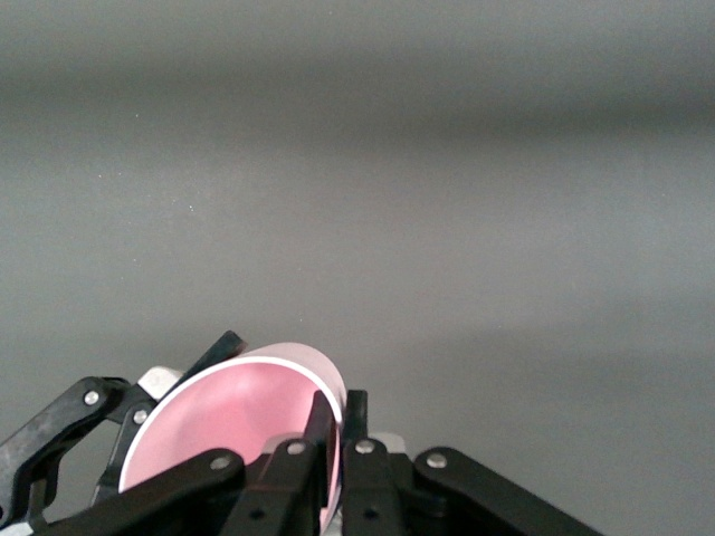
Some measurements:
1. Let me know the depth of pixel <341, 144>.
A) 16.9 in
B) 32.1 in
A
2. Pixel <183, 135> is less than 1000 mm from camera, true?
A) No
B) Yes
B
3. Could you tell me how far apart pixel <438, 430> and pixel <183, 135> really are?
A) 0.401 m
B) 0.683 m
A
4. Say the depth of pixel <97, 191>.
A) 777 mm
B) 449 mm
B
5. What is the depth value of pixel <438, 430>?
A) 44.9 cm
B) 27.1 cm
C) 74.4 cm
A
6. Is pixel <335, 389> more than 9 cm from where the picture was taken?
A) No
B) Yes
B
